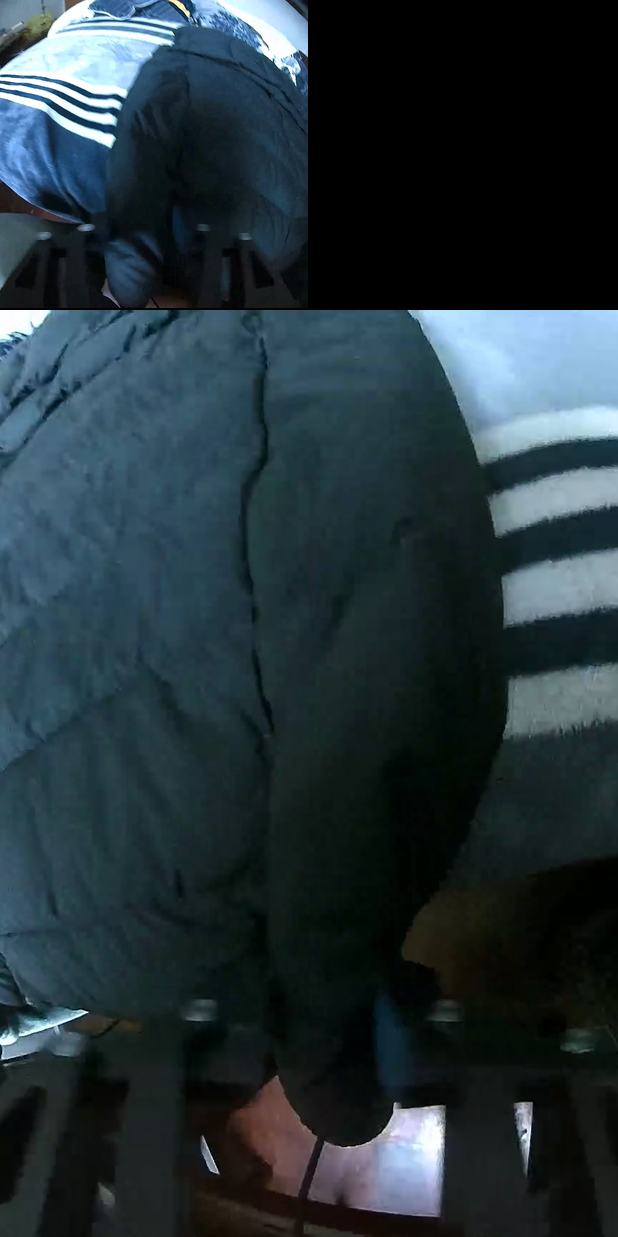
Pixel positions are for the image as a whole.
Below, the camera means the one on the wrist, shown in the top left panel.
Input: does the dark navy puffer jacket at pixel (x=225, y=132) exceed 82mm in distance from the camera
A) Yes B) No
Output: A)
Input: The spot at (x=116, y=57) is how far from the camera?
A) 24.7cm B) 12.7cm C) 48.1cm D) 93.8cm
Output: A)
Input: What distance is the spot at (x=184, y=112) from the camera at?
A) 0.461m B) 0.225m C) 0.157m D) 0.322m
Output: C)
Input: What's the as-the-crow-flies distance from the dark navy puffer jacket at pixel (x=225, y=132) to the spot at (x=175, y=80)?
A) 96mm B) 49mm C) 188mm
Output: A)
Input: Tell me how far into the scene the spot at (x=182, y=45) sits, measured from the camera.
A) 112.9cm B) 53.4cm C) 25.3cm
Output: C)
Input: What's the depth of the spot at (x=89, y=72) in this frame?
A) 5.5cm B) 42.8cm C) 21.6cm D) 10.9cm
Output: C)
